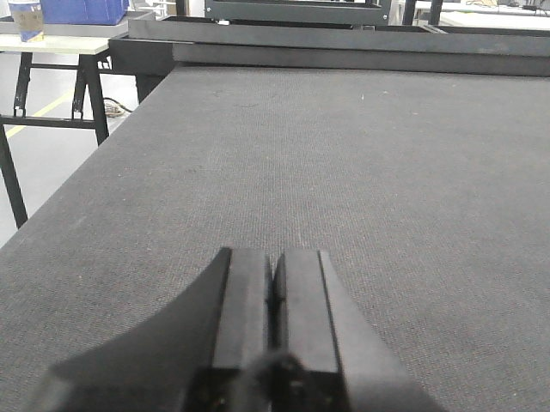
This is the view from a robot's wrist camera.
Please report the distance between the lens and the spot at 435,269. 32 cm
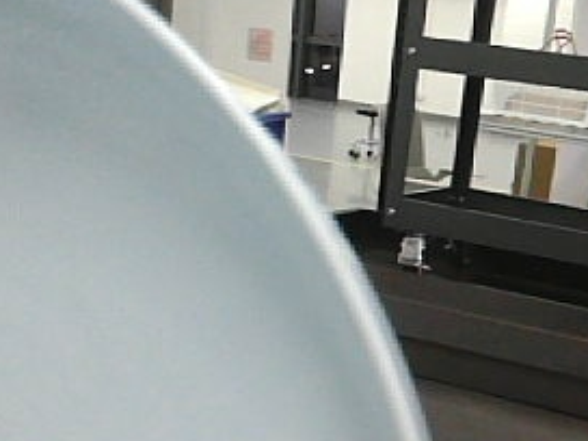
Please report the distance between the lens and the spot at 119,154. 15 cm
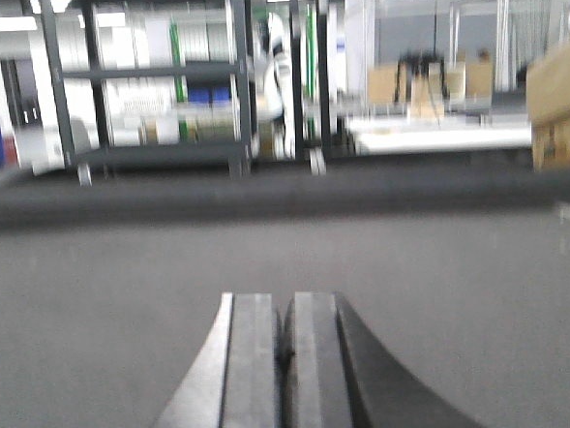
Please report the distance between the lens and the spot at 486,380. 43 cm
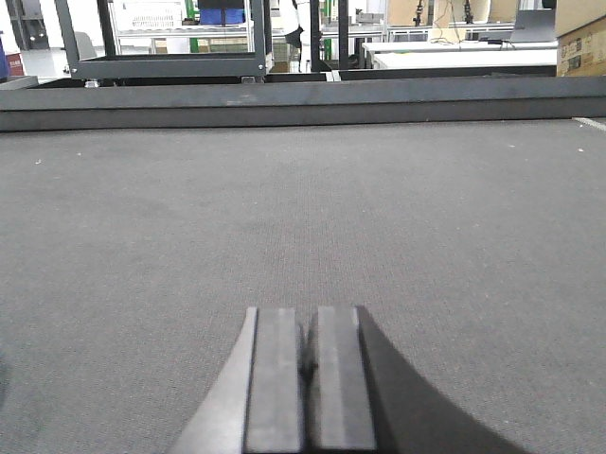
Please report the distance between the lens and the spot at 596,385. 29 cm
